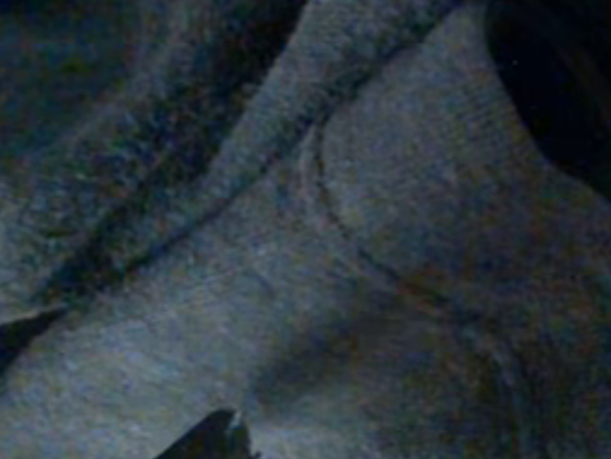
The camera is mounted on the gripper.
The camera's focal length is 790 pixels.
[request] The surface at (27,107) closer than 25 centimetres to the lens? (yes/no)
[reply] Yes.
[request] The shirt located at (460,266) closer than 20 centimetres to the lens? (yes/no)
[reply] Yes.
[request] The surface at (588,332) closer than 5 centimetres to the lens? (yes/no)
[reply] No.
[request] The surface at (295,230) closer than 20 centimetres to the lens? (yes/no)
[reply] Yes.
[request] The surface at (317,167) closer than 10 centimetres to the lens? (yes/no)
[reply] Yes.
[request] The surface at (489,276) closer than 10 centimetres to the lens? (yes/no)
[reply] Yes.
